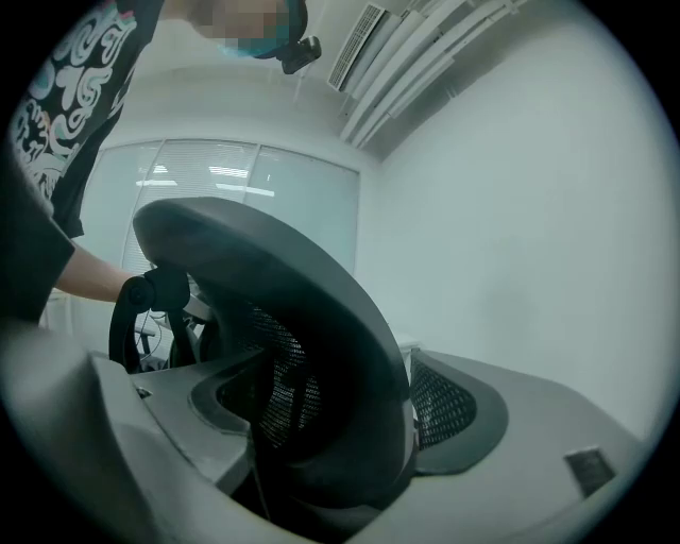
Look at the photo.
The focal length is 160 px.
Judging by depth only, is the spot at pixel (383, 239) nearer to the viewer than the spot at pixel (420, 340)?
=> No
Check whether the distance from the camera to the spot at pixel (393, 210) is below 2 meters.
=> Yes
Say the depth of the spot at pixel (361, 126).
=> 1.38 meters
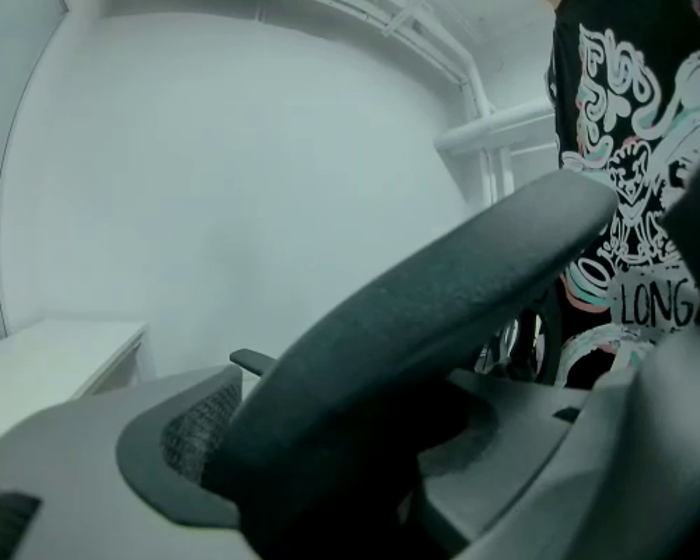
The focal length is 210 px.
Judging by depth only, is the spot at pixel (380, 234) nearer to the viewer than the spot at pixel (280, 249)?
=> No
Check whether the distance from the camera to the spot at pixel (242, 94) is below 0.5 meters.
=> No
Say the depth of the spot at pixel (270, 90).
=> 0.87 meters
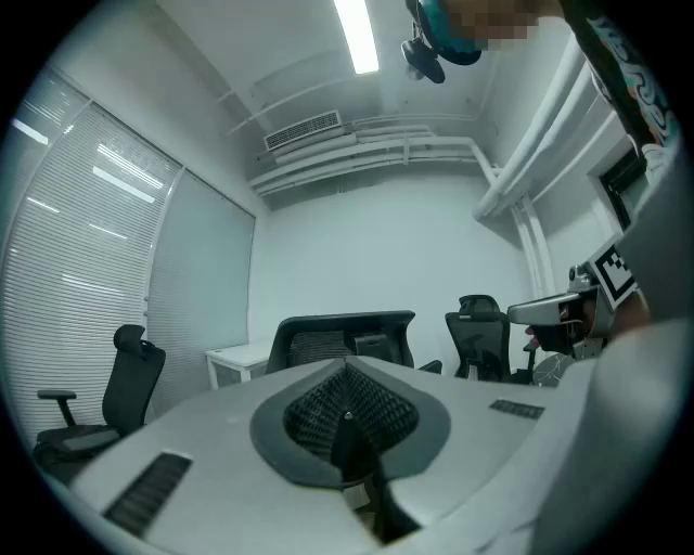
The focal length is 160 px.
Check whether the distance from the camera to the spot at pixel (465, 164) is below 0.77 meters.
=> No
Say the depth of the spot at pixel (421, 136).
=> 1.36 meters
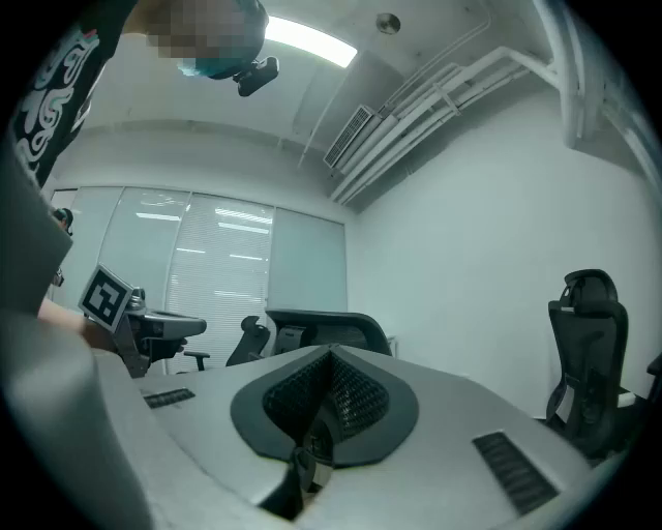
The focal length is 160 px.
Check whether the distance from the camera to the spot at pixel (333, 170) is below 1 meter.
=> No
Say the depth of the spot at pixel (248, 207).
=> 1.78 meters
